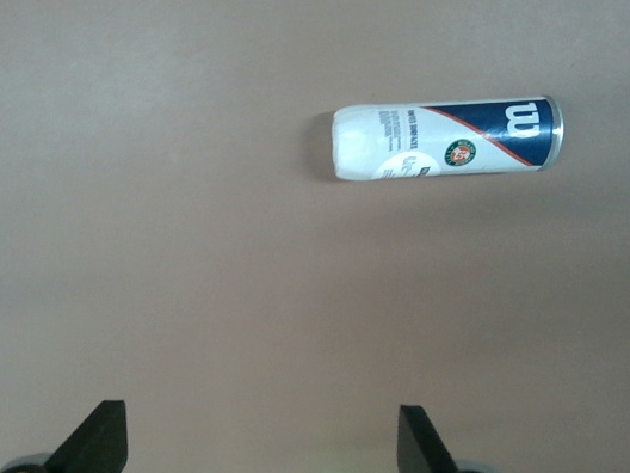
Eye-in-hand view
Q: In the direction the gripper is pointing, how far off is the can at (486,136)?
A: about 28.9 cm
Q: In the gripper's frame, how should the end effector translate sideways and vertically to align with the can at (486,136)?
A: 19.5 cm right / 15.1 cm up
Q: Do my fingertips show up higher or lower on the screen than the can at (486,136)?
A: lower
